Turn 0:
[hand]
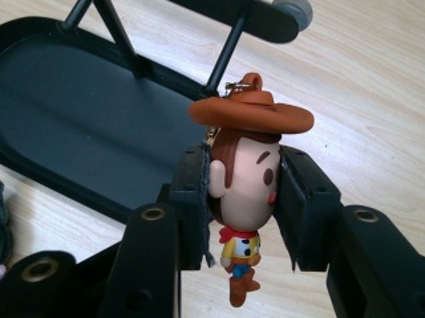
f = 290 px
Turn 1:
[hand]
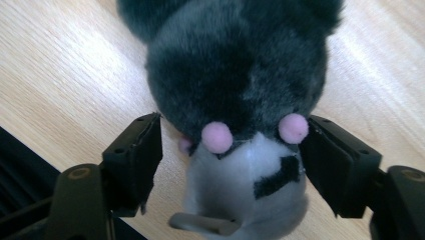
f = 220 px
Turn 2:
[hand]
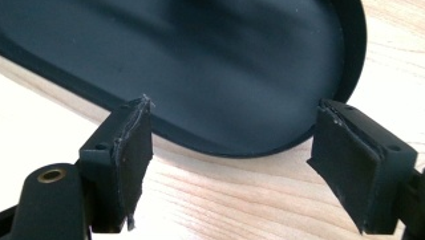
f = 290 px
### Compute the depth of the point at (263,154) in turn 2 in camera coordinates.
I'd say 18.4cm.

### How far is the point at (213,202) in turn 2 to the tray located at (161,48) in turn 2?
That's roughly 11.0cm.

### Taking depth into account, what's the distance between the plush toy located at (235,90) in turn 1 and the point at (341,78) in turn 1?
Around 8.2cm.

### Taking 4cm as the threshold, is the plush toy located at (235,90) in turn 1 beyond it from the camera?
yes

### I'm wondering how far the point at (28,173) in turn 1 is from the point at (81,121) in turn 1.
Just about 5.8cm.

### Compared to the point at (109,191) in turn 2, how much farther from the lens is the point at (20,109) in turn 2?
13.0cm, approximately.

